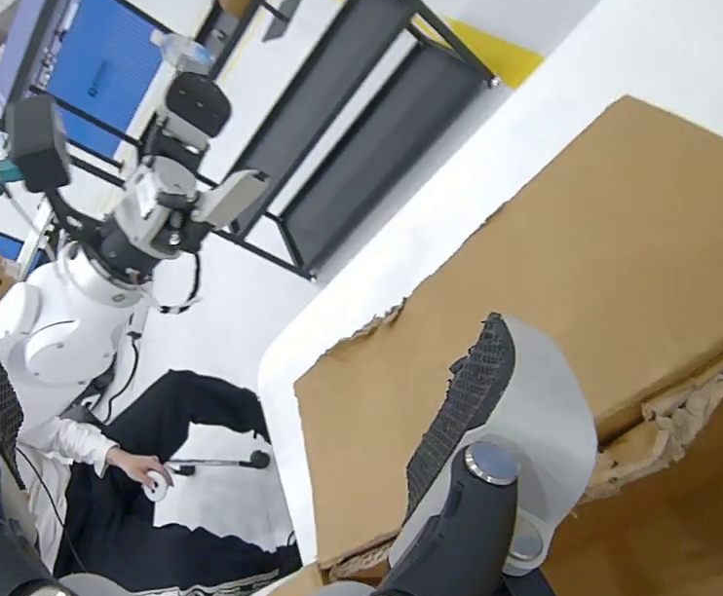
Q: If I'm looking through this camera, how far away is the surface at <653, 392>, in centimeters? A rough figure will do. Format: JSON
A: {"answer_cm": 17}
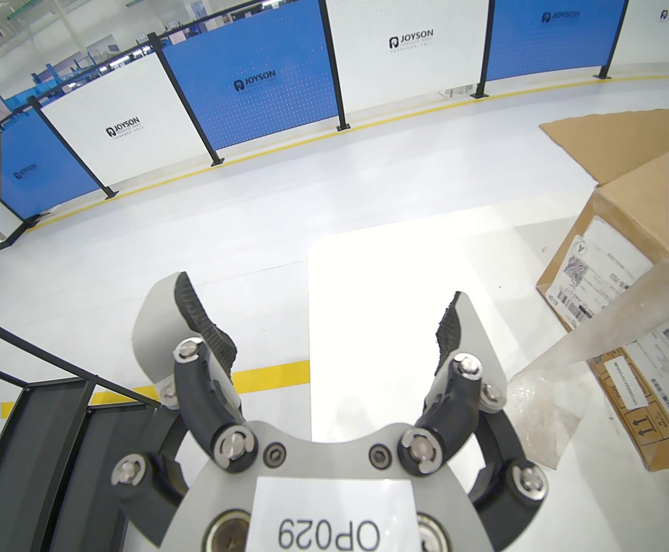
Q: If I'm looking through this camera, how far away is the surface at <250, 57>, in centimeters? A rough figure will do. Format: JSON
A: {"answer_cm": 207}
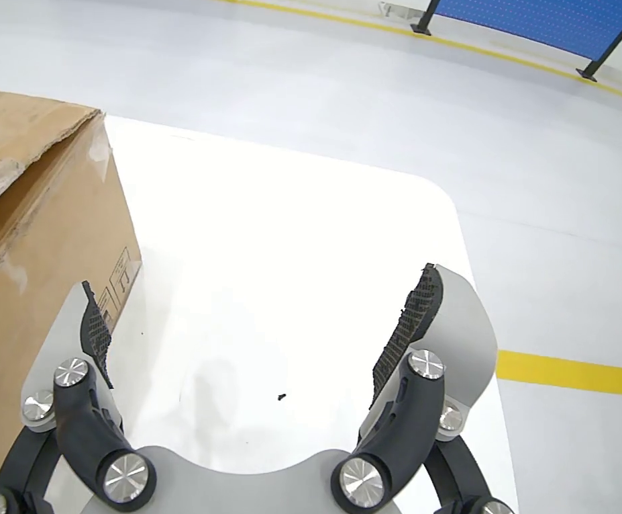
Q: If I'm looking through this camera, how far away is the surface at <259, 294>, in centimeters? A rough figure will do. Format: JSON
A: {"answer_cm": 30}
